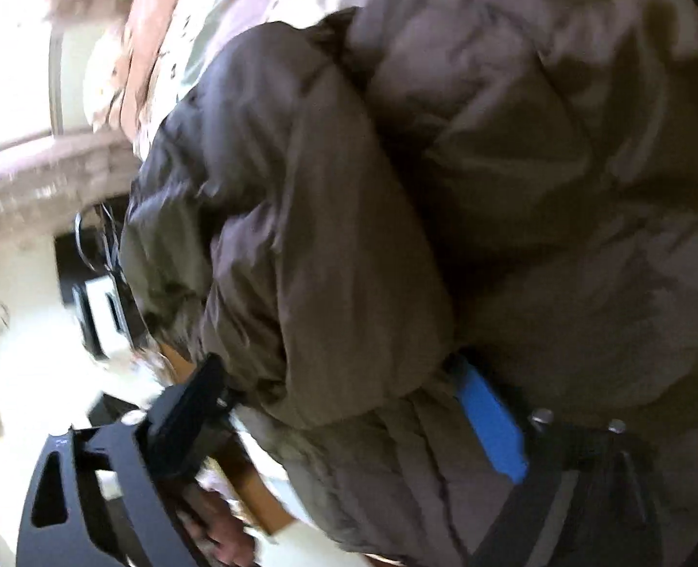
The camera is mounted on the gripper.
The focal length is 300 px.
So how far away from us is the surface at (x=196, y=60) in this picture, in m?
0.312 metres
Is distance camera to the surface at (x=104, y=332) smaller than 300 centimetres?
Yes
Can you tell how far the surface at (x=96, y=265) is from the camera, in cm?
113.7 centimetres
